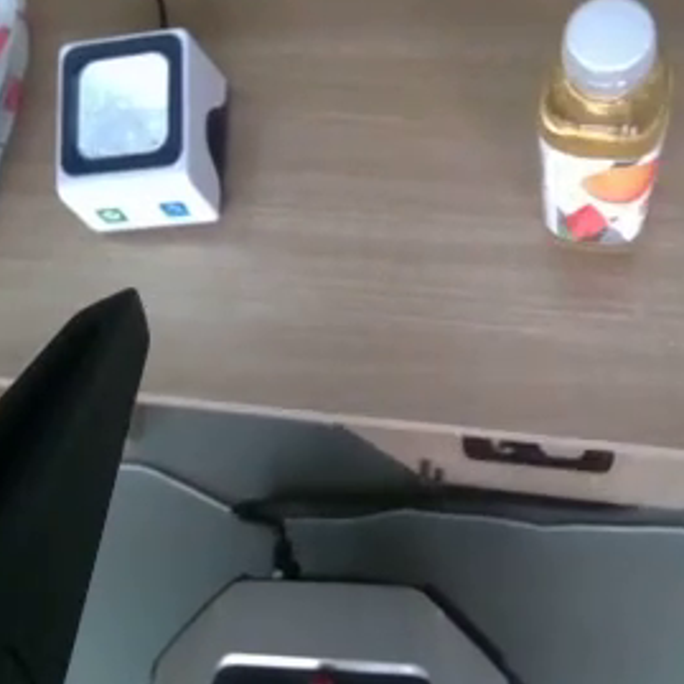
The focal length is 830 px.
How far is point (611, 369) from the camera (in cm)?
49.7
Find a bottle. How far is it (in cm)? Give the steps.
Location: (611, 82)
Edge pixels: (539, 105), (665, 135)
Apparent size = sqrt((665 - 539)^2 + (135 - 105)^2) = 130 px
True size: about 5.9 cm
Depth = focal length * true size / apparent size = 830 * 5.9 / 130 = 37.7 cm
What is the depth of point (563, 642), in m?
1.147
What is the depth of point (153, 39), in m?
0.531
